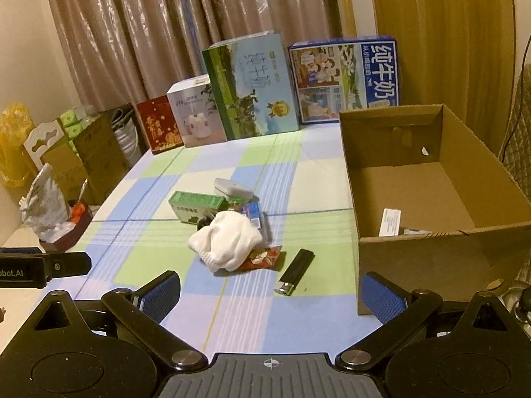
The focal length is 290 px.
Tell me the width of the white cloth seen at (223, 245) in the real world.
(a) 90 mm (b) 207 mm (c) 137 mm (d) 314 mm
(a) 90 mm
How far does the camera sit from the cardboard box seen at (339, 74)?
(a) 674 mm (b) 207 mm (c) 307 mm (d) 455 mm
(a) 674 mm
